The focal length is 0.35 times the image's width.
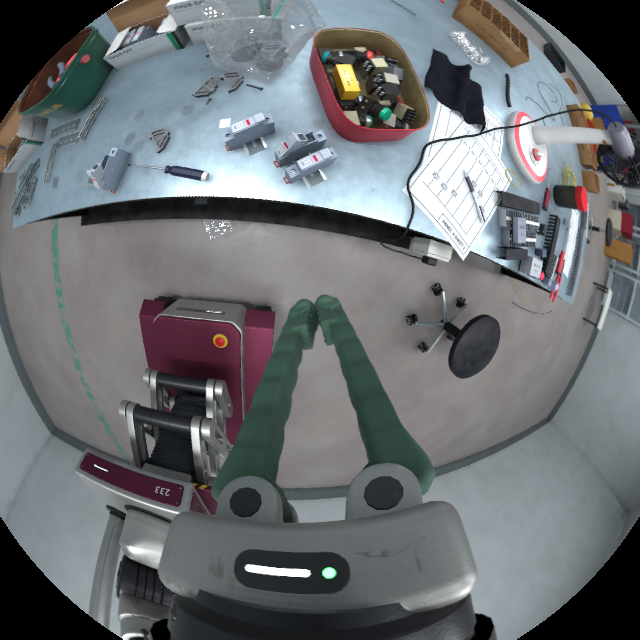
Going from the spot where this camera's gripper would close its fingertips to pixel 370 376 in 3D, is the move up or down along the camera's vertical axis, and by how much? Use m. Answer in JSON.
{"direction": "down", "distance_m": 0.027}

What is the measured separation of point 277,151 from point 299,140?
0.135 feet

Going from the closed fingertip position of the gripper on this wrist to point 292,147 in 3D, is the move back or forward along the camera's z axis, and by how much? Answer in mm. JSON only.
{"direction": "forward", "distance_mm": 65}

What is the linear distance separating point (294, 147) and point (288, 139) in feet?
0.06

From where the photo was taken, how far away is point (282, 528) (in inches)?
1.08

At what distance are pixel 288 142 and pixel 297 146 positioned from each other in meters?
0.02

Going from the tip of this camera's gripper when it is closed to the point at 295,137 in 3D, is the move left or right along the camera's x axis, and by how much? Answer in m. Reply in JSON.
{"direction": "left", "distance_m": 0.028}

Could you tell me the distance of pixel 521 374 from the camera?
1.51 m

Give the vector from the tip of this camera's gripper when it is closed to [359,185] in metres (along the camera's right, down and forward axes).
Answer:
(0.070, -0.224, 0.162)

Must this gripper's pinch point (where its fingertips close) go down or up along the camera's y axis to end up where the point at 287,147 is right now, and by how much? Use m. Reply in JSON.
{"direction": "up", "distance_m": 0.224}

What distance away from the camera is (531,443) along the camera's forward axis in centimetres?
201.5

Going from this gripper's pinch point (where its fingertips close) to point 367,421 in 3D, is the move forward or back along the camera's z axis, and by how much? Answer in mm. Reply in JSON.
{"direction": "back", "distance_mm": 108}

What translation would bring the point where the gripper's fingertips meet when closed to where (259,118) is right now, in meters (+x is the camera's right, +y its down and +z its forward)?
(-0.082, -0.275, 0.045)

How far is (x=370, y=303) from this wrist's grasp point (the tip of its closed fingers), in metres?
0.84

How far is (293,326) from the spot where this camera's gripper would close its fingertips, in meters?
0.04

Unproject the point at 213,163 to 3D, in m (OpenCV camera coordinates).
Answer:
(-0.177, -0.260, 0.283)

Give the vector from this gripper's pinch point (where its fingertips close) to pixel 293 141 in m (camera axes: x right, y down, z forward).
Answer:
(-0.031, -0.222, 0.050)

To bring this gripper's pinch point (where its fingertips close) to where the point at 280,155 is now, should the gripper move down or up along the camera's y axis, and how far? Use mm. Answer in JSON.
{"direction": "up", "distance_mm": 224}

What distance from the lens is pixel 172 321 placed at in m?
0.61

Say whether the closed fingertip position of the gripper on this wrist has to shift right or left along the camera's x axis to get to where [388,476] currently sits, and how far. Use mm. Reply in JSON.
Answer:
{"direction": "right", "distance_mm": 19}
